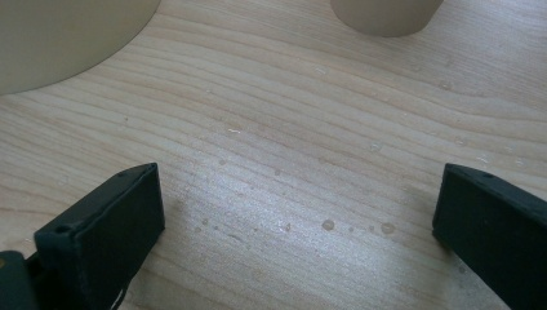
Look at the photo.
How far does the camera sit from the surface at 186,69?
Around 13.0 centimeters.
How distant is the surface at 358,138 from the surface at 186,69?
That's roughly 8.3 centimeters.
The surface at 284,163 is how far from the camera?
Maybe 10.9 centimeters.
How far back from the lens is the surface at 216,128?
11.6 centimeters, roughly.
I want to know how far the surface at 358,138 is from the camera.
That's 11.3 centimeters.
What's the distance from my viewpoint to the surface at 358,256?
Somewhere near 9.4 centimeters.
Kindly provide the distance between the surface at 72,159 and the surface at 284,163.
Around 8.4 centimeters.
